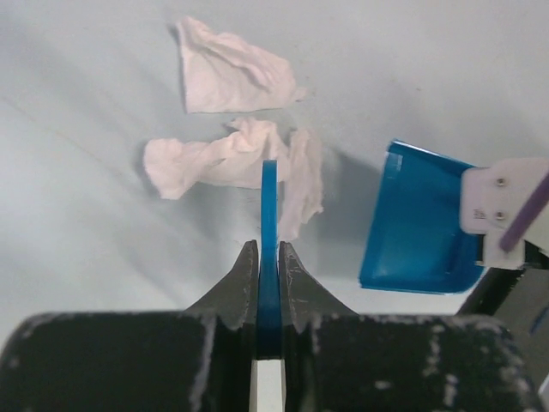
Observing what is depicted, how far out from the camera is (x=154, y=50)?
0.902ft

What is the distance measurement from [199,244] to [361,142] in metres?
0.184

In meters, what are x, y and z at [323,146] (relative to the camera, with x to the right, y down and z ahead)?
(0.044, -0.060, 0.321)

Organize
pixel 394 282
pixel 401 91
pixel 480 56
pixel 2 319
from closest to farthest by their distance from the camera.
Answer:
1. pixel 2 319
2. pixel 394 282
3. pixel 401 91
4. pixel 480 56

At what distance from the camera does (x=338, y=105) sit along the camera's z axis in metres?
0.325

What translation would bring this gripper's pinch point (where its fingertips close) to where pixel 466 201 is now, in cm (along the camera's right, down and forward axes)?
(11.6, -2.2, 5.1)

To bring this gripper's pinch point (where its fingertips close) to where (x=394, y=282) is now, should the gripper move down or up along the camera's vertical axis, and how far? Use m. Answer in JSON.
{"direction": "down", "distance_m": 0.051}

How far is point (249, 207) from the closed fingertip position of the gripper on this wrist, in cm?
15.5

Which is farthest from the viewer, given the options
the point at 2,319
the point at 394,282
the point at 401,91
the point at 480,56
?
the point at 480,56

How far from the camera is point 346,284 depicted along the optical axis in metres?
0.331

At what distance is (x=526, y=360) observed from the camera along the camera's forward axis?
0.398 metres

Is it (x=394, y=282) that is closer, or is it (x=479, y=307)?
(x=394, y=282)

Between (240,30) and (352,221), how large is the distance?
0.205 meters

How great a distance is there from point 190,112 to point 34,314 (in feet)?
0.656

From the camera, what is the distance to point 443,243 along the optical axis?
31.2 cm

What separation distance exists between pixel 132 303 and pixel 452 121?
1.205 ft

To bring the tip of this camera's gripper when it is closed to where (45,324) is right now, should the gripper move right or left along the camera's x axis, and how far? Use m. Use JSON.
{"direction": "left", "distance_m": 0.023}

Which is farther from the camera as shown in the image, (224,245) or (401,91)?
(401,91)

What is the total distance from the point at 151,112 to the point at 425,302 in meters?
0.332

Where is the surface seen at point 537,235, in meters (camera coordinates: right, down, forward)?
(0.140, 0.014, 0.179)

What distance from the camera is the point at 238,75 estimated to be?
0.295 metres

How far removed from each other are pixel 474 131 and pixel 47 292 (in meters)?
0.443

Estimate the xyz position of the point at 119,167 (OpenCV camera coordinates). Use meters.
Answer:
(-0.127, -0.033, 0.269)

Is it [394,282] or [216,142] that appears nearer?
[216,142]

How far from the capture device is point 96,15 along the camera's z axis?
26.2cm

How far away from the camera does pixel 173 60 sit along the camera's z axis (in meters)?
0.279

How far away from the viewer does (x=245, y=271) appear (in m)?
0.109
